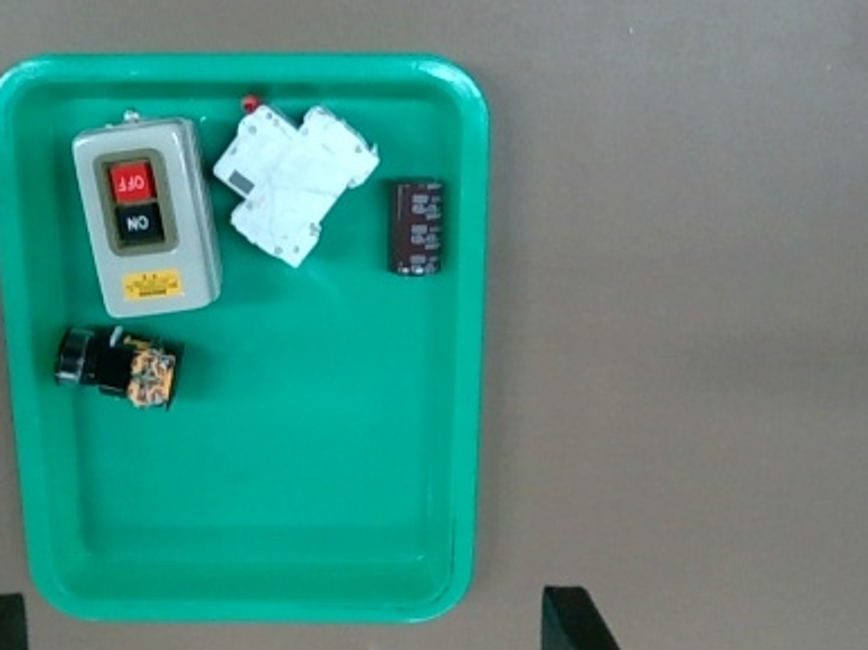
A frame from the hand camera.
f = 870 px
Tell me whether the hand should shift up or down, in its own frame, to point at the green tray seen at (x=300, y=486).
down
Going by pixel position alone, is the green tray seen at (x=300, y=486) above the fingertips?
yes
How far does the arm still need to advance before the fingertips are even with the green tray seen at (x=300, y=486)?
36.2 centimeters
